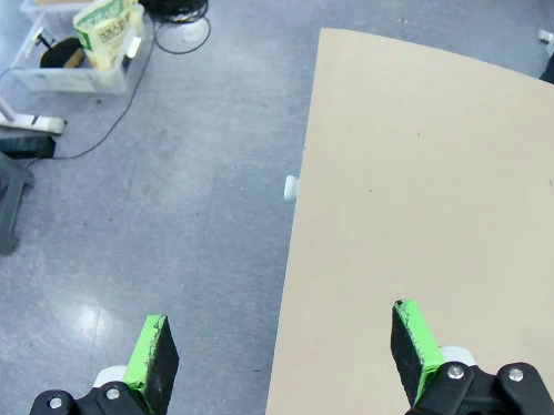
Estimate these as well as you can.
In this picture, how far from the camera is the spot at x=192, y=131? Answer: Maybe 151.9 cm.
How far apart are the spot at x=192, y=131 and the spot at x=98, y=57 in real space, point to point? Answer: roughly 49.7 cm
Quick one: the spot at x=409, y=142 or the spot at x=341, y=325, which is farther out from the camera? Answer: the spot at x=409, y=142
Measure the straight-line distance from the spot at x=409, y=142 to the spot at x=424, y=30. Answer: It comes to 158.0 cm.
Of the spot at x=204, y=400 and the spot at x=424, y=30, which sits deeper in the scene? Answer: the spot at x=424, y=30
